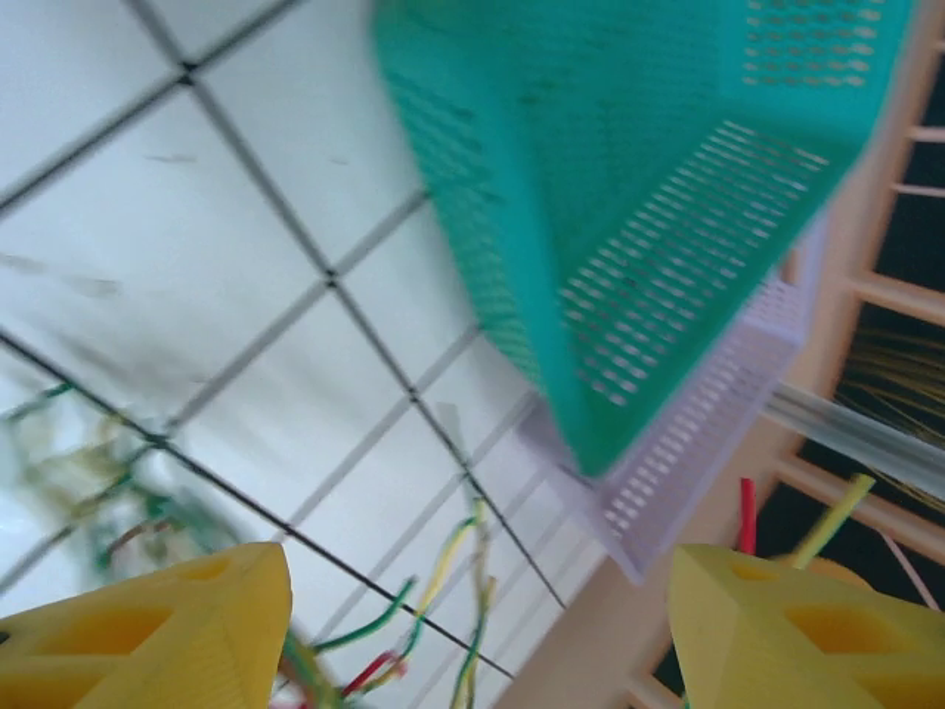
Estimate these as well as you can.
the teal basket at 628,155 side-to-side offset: right by 102 millimeters
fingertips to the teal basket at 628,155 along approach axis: 340 millimeters
